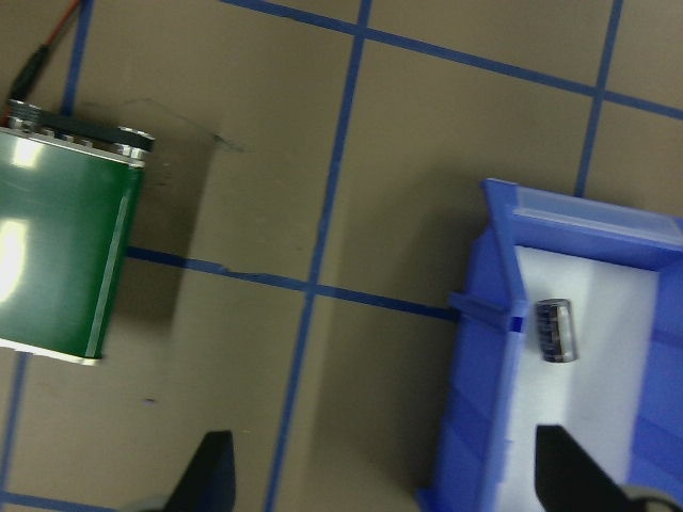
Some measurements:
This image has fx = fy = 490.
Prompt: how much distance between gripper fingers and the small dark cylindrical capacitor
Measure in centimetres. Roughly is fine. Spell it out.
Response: Thirty-four centimetres

